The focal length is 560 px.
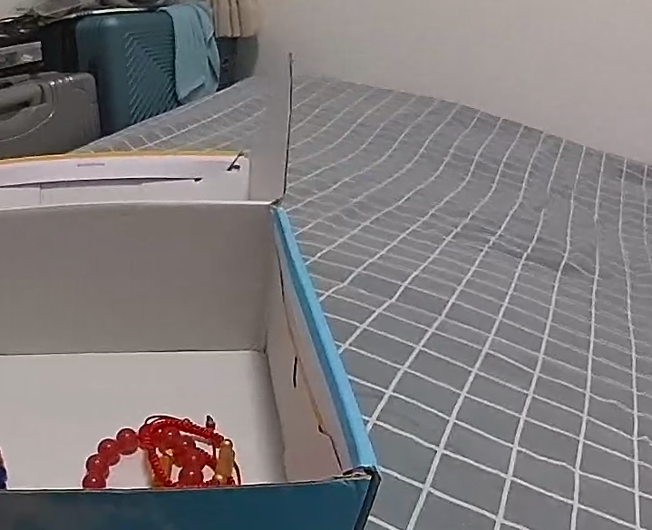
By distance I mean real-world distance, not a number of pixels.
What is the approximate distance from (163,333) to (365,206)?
1.444 feet

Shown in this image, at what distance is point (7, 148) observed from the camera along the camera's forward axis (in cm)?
84.9

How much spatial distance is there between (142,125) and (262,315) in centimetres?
75.1

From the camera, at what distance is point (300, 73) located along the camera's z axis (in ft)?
4.59

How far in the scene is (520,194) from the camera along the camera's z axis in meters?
0.93

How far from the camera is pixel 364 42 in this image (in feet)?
4.26

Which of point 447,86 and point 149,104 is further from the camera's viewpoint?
point 447,86

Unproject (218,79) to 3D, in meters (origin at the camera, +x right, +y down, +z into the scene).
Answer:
(-0.248, -0.478, 1.349)

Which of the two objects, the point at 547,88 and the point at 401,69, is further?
the point at 401,69

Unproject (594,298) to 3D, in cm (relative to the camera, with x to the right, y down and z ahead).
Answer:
(32.9, 2.4, 62.8)

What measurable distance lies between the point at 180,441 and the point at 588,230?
0.76 meters

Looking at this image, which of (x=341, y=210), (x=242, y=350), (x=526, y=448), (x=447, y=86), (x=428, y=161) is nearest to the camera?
(x=526, y=448)

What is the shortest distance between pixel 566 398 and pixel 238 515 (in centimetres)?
34.1

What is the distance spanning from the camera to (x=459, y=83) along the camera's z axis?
124.5 centimetres

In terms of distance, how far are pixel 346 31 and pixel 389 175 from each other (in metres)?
0.58

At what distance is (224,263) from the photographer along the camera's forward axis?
14.91 inches

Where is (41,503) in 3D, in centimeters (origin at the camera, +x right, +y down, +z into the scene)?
(-9.1, 7.5, 15.1)

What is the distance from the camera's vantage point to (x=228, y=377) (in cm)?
38.4

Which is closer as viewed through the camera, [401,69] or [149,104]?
[149,104]

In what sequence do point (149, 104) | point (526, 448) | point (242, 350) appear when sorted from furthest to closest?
point (149, 104) > point (242, 350) > point (526, 448)

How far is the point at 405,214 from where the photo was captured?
772 millimetres

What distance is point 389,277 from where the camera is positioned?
1.899ft

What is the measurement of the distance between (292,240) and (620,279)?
0.57m
